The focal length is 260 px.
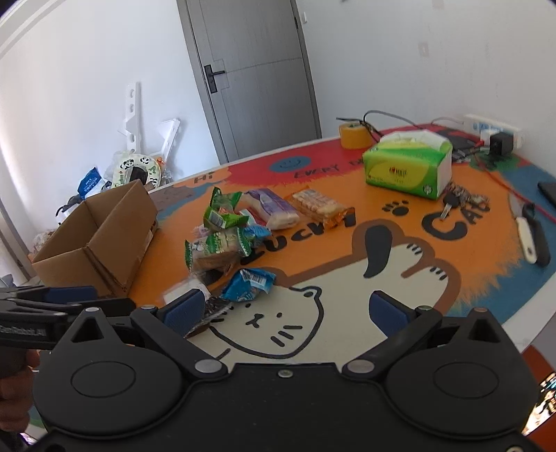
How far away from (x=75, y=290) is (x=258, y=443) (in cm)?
24.5

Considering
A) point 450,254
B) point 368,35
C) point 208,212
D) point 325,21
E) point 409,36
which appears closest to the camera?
point 450,254

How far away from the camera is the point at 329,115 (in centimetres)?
175.2

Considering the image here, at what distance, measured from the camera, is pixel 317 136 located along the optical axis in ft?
6.85

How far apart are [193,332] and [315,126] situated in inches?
81.65

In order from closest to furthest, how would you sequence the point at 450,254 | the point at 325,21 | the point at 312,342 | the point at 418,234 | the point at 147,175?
1. the point at 312,342
2. the point at 450,254
3. the point at 418,234
4. the point at 325,21
5. the point at 147,175

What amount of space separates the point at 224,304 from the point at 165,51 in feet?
6.64

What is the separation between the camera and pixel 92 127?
1564mm

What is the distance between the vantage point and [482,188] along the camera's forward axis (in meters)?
0.35

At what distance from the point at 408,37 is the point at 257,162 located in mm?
734

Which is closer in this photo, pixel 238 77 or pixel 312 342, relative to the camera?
pixel 312 342

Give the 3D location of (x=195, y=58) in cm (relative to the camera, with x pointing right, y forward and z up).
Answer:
(-67.0, 154.1, 127.0)

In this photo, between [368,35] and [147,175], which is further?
[147,175]

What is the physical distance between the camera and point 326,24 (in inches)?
46.69

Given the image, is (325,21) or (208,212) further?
(325,21)

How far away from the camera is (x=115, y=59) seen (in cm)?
134.5

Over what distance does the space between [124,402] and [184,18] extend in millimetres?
2179

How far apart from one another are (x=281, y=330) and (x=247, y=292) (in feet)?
0.18

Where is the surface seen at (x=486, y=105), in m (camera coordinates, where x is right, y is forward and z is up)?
(0.553, 0.491, 0.341)

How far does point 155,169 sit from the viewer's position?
161.7cm

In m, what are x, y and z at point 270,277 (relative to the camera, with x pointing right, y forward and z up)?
(-0.015, 0.267, -0.050)

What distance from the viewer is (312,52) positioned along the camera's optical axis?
1.57 meters

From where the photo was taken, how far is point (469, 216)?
0.30 m
